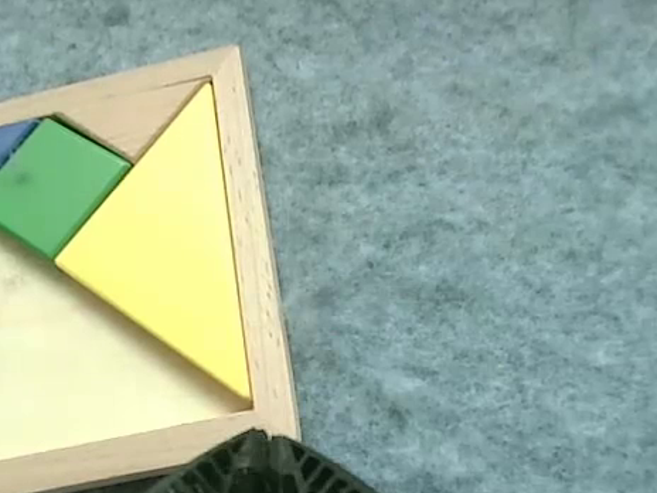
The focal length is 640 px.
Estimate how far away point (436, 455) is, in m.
0.15
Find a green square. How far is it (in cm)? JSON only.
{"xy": [51, 186], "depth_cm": 17.9}
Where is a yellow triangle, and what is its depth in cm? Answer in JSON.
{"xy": [174, 248], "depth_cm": 16.7}
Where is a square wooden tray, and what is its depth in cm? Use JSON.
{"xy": [268, 301], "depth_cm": 15.9}
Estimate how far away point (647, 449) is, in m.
0.14
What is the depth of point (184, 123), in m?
0.18
